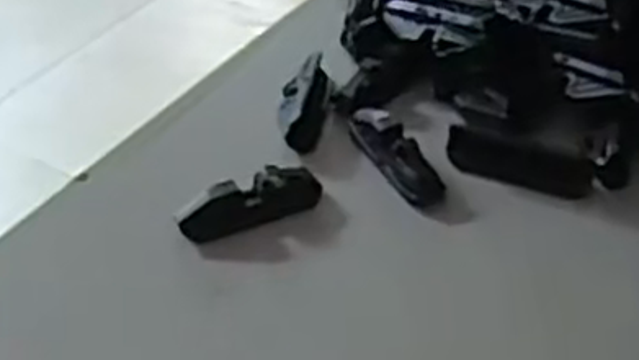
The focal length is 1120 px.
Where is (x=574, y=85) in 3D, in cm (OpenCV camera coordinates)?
(13.0, -4.8, 58.5)

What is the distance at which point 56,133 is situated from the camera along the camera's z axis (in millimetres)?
1600

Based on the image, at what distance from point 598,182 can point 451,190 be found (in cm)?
7.3

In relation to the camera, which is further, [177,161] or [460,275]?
[177,161]

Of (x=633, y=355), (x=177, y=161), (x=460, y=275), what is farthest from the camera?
(x=177, y=161)

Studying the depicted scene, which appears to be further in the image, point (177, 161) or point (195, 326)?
point (177, 161)

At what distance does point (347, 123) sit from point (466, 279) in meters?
0.127

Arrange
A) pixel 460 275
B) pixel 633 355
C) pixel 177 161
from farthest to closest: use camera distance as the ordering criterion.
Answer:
pixel 177 161, pixel 460 275, pixel 633 355

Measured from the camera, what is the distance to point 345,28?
67.8 centimetres

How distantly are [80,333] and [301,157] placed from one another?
0.515 feet

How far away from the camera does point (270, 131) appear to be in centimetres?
59.7

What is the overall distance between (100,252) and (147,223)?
0.029 metres

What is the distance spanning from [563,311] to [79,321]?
0.215 meters

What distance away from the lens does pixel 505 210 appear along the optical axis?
0.553m

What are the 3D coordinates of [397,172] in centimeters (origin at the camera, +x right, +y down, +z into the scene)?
(3.9, -0.4, 56.4)

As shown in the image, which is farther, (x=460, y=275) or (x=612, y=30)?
(x=612, y=30)

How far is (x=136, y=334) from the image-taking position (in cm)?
49.3

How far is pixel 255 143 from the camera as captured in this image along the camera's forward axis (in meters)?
0.590

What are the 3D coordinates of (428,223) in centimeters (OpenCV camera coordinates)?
(5.3, 2.1, 54.6)

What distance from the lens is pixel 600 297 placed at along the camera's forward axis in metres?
0.504

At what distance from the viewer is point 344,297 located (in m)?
0.513

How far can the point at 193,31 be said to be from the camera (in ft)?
5.996

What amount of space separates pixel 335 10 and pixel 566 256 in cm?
24.8
